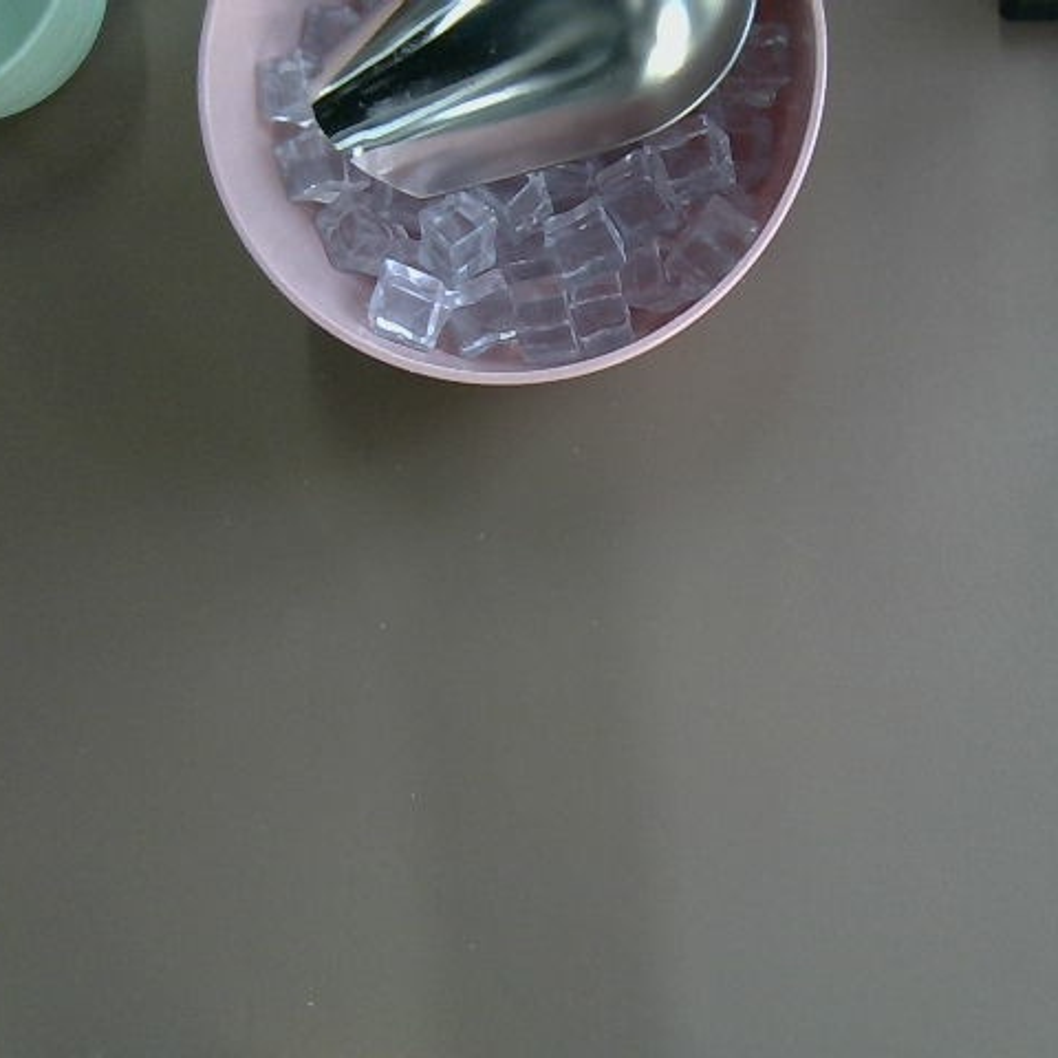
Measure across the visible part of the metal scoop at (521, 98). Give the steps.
True size ~ 13.5 cm
Opposite edges: (314, 98), (704, 98)
Apparent size = 704 - 314 = 390 px
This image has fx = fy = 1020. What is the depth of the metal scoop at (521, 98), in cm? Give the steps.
Depth = focal length * true size / apparent size = 1020 * 13.5 / 390 = 35.3 cm
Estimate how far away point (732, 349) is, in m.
0.42
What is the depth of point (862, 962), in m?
0.41
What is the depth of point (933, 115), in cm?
41.3
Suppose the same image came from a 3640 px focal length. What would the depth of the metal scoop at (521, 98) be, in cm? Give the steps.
Depth = focal length * true size / apparent size = 3640 * 13.5 / 390 = 126.0 cm
